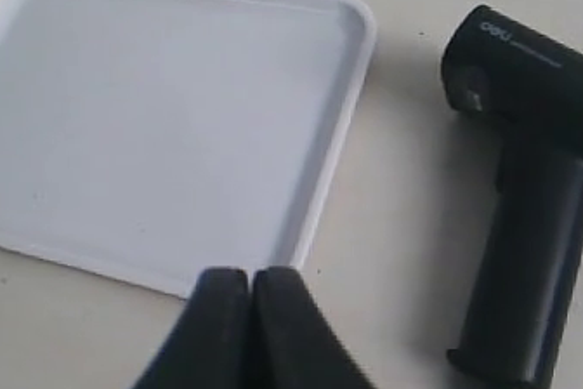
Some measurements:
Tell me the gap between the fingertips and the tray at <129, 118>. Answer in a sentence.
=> Measured from the fingertips, the tray at <129, 118> is 37.8 centimetres away.
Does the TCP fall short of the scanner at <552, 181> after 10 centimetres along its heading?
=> yes
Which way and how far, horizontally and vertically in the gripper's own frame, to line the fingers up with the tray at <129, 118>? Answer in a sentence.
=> The alignment correction needed for the tray at <129, 118> in the gripper's own frame is 6.5 centimetres to the left and 11.1 centimetres down.
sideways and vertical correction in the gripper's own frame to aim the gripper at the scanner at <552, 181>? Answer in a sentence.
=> To line the gripper up with the scanner at <552, 181> in its own frame, it should move 13.1 centimetres to the right and 8.8 centimetres down.
